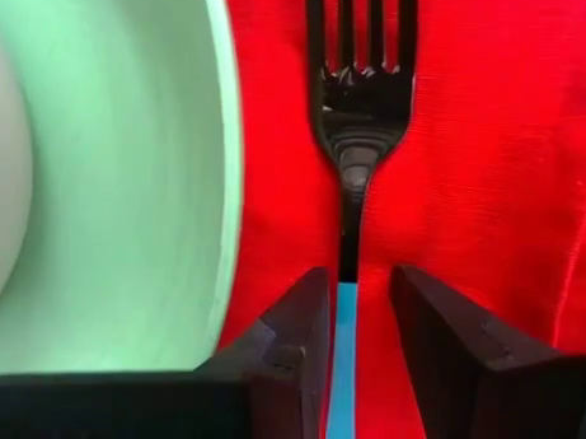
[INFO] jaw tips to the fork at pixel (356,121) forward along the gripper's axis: 0.2 inches
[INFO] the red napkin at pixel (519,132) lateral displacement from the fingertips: right 1.4 inches
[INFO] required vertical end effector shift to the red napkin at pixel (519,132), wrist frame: up 1.5 inches
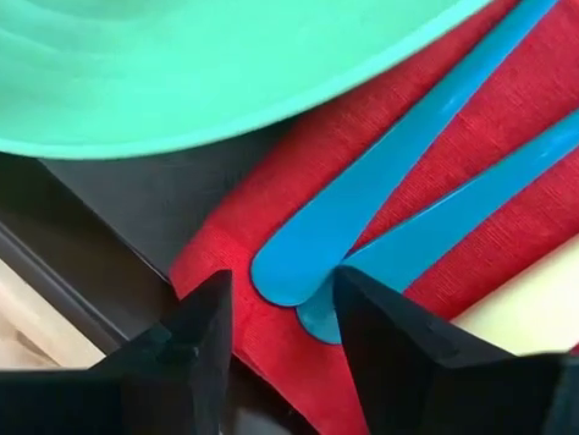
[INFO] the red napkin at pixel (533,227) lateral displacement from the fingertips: right 2.3 inches
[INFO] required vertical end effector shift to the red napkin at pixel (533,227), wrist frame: up 0.8 inches
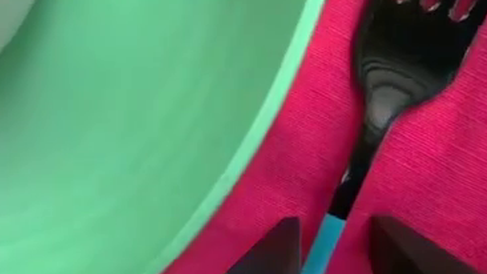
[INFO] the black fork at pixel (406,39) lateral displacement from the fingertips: right 0.6 inches
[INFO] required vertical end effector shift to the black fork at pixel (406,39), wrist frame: up 1.9 inches
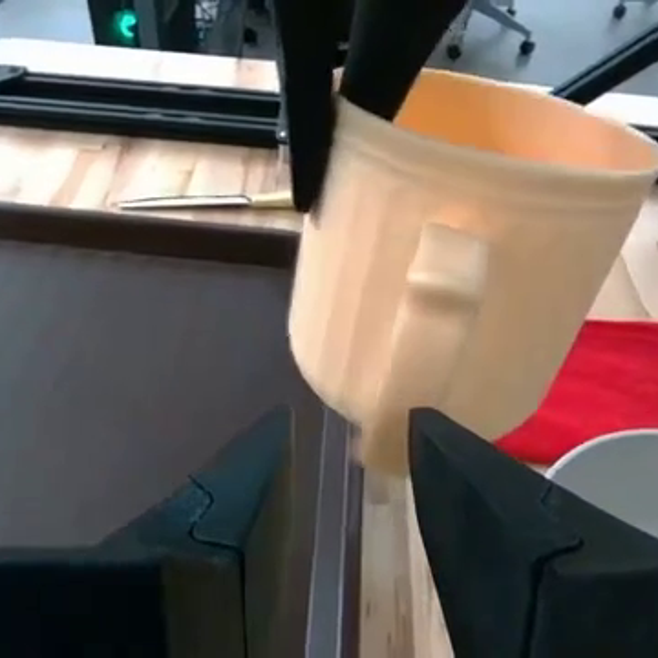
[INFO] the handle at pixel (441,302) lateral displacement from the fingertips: right 0.8 inches
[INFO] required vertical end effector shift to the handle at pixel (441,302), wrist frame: up 0.6 inches
